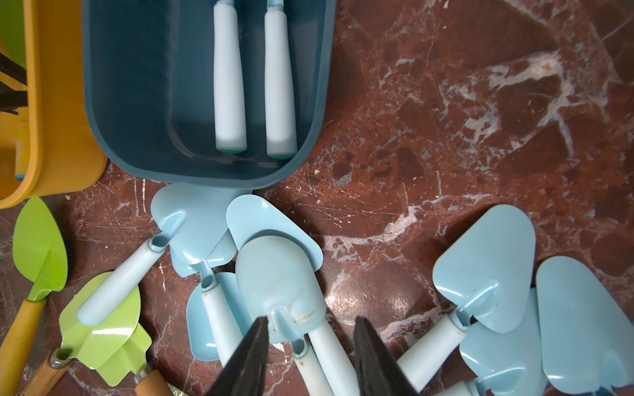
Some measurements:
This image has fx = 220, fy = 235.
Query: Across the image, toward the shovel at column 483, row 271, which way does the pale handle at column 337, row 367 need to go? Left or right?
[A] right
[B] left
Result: [A]
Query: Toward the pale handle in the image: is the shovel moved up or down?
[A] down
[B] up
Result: [A]
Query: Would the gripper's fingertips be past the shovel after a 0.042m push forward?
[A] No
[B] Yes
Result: [A]
